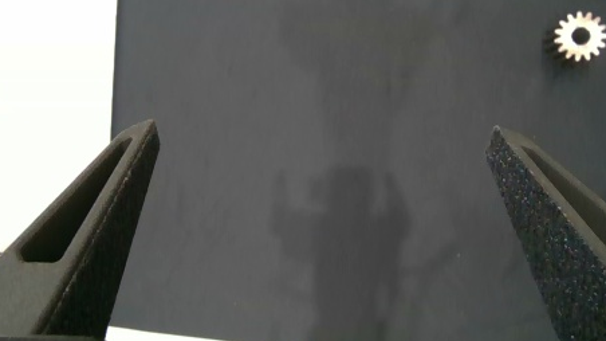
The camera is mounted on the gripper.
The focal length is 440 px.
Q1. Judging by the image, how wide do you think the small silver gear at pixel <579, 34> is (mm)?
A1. 42mm.

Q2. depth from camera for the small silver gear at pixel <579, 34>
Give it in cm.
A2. 37.6cm.

